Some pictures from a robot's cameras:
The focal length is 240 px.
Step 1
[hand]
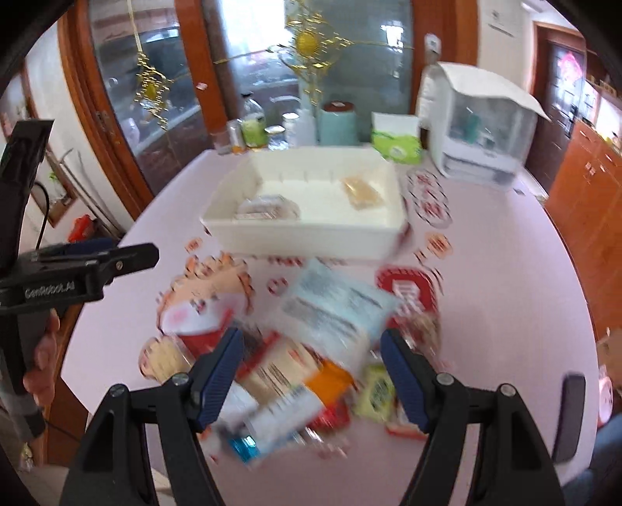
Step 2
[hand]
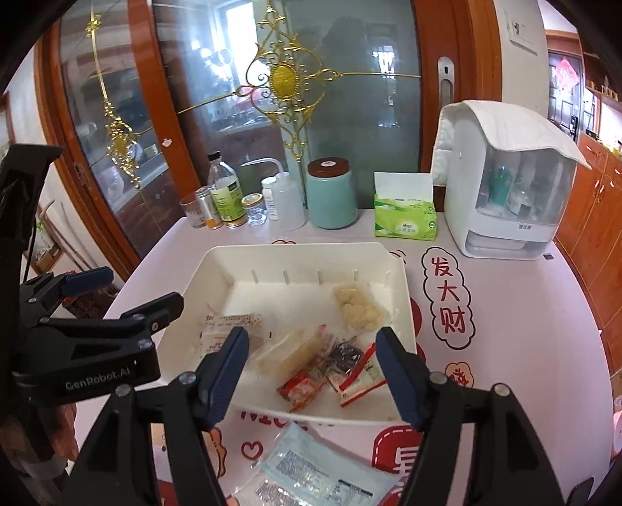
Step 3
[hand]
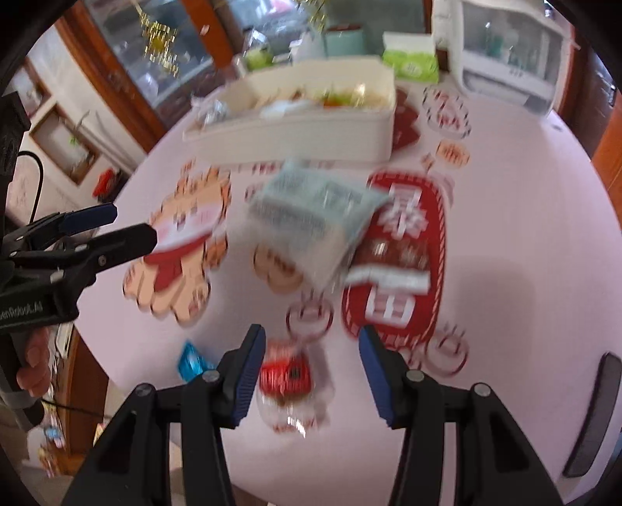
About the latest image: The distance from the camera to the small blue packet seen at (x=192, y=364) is 20.2 cm.
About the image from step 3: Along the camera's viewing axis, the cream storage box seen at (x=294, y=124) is 24.2 cm out.
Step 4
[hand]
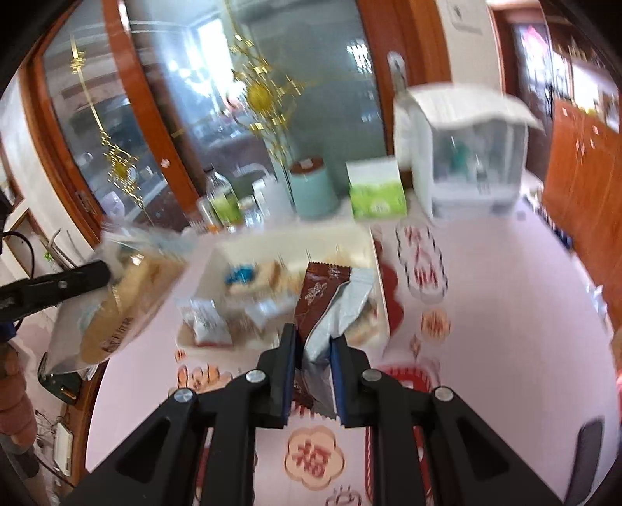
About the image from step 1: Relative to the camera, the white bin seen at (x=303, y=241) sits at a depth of 34.9 cm.
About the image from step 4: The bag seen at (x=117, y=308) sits 11.8 cm from the camera.
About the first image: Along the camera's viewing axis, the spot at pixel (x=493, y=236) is 37.9 cm out.
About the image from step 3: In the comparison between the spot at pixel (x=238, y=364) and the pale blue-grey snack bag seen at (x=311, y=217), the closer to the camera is the spot at pixel (x=238, y=364).
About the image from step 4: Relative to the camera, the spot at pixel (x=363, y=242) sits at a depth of 44.0 cm.
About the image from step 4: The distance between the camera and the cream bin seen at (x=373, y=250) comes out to 35.3 cm.
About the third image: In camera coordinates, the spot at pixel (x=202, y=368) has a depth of 19.8 cm.
